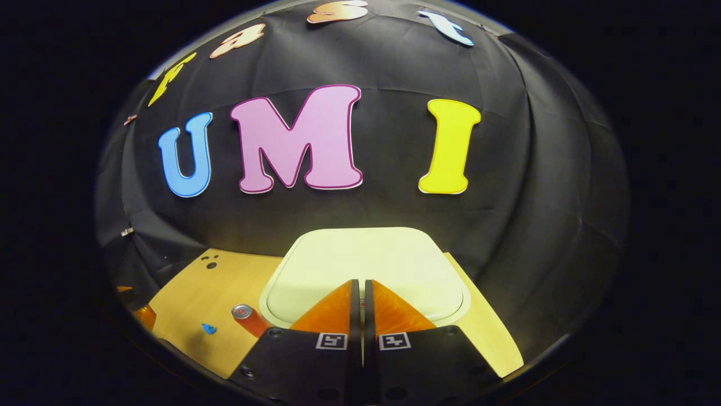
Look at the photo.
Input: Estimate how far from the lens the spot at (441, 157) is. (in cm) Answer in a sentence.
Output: The spot at (441, 157) appears at a camera distance of 40.5cm.
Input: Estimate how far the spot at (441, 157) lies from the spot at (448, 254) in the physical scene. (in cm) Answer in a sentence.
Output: The estimated distance from the spot at (441, 157) to the spot at (448, 254) is 43.2cm.
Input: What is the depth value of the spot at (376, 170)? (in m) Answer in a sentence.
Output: Along the camera's viewing axis, the spot at (376, 170) is 0.427m out.
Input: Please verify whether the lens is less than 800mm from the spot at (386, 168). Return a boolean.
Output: true
